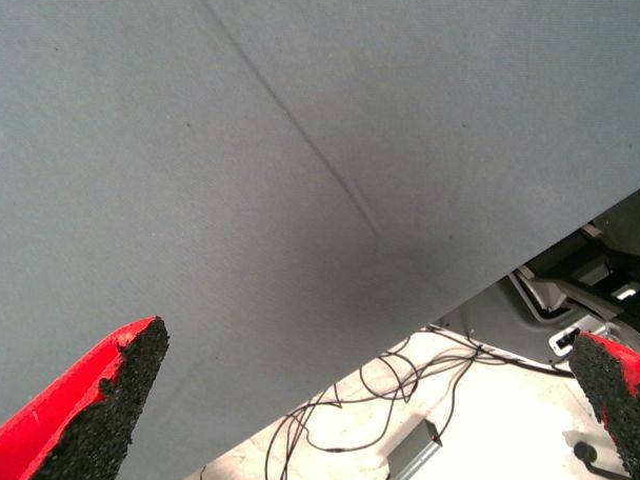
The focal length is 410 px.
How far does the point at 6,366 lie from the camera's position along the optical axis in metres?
0.253

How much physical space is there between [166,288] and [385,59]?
0.174 metres

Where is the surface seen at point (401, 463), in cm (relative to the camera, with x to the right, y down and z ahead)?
(27.6, 75.7, 136.3)

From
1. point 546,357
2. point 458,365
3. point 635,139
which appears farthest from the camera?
point 458,365

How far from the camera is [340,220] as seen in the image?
229mm

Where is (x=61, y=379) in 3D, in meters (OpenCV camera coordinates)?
(-0.044, 0.024, 0.071)

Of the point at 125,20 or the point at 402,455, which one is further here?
the point at 402,455

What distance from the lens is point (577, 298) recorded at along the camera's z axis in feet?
2.184

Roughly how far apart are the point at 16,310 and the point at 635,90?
366 millimetres

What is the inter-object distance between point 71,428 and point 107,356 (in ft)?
0.051

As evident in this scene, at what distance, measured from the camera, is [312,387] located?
0.264 m

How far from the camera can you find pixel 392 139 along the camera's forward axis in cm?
21.6

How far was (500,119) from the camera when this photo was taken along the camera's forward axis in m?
0.213

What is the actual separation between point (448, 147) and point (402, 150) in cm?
2.5

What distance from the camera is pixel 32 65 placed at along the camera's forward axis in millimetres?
201

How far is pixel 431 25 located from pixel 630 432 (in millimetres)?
189

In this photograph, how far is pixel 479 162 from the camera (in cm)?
22.0

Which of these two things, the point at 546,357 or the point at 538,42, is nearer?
the point at 538,42

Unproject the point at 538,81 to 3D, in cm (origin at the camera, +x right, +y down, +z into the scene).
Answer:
(11.3, -8.2, 20.8)

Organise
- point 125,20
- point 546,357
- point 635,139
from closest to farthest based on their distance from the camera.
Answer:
point 125,20
point 635,139
point 546,357

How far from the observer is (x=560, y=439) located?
143.0 cm

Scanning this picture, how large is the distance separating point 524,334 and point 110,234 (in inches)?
36.42

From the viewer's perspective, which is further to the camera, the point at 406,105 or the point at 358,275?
the point at 358,275
